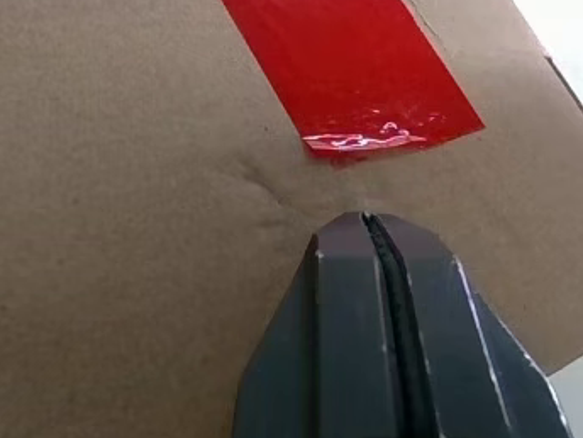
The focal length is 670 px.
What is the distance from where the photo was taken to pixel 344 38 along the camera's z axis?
0.404 ft

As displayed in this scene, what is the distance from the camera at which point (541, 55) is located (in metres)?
0.149

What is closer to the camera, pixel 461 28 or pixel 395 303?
pixel 395 303

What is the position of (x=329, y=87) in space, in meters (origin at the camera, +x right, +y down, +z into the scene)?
(0.007, -0.023, 0.116)

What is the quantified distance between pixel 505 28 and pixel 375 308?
10.4 cm

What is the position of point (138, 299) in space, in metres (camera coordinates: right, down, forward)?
(-0.019, 0.010, 0.085)

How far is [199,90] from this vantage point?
0.102 meters

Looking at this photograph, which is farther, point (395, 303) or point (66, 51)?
point (66, 51)

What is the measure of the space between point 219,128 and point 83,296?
0.031 meters

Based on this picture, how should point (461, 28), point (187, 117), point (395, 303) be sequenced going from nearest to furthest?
point (395, 303)
point (187, 117)
point (461, 28)

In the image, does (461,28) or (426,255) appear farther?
(461,28)

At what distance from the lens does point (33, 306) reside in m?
0.084

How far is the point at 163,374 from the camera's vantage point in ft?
0.262

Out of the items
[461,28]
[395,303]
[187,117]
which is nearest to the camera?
[395,303]

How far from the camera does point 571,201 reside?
0.130 m

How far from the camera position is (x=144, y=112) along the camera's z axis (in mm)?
98

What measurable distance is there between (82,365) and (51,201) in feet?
0.076

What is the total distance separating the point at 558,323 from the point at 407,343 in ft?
0.203

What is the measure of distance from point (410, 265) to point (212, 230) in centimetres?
3.0

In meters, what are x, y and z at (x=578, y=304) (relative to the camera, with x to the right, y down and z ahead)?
(0.051, 0.015, 0.118)

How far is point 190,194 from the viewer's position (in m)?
0.093

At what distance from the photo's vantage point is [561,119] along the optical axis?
141mm

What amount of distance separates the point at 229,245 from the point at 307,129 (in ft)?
0.089
